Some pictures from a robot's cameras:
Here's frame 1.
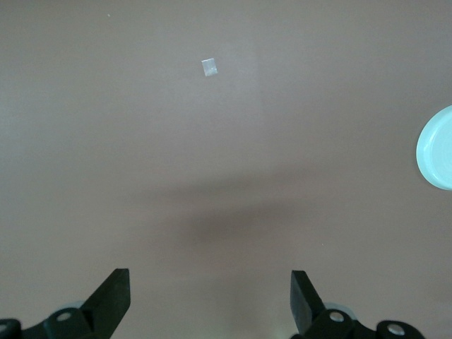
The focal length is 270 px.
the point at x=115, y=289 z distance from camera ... 131 millimetres.
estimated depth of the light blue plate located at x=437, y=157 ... 552 millimetres.
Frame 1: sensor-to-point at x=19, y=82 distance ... 535 millimetres.
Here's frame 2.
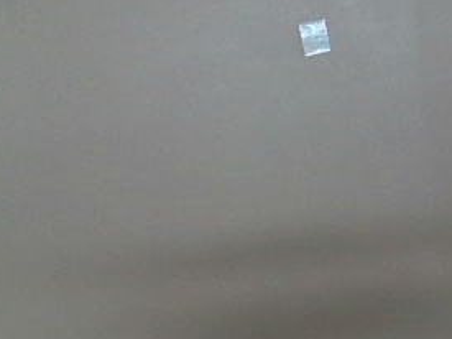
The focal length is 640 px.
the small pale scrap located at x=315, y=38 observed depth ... 580 millimetres.
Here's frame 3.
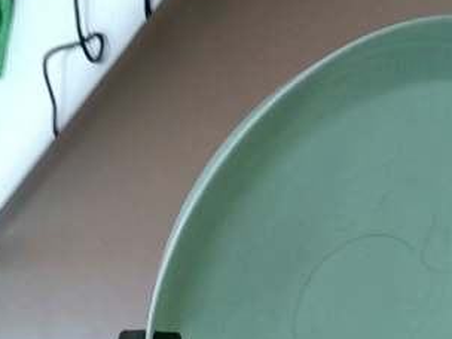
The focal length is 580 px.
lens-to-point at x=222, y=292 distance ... 163 millimetres.
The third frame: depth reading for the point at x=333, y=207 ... 166 millimetres.
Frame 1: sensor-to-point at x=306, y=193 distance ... 577 millimetres.
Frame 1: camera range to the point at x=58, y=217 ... 589 millimetres.
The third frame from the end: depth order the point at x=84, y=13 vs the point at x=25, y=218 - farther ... The point at x=25, y=218.
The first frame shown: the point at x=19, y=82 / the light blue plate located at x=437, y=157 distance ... 852 millimetres.
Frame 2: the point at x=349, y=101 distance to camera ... 581 millimetres.
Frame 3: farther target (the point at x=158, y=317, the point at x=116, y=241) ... The point at x=116, y=241.
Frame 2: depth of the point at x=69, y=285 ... 637 millimetres.
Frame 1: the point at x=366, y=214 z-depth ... 586 millimetres.
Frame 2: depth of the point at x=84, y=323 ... 639 millimetres.
